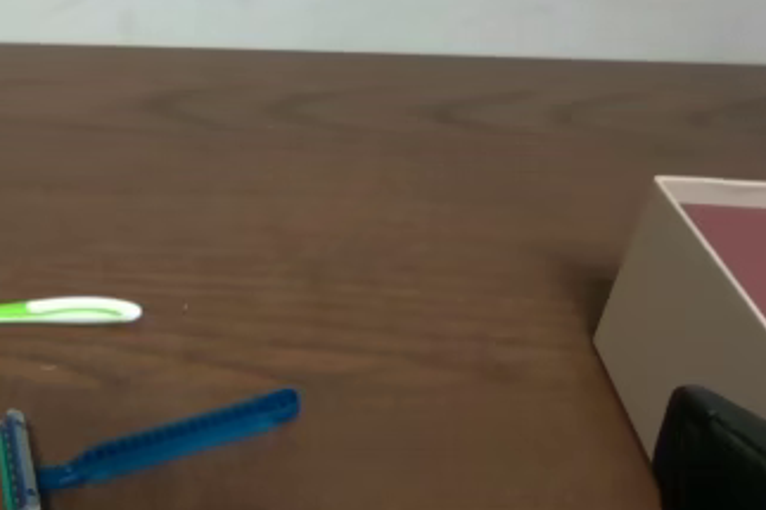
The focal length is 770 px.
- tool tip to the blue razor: 22 centimetres
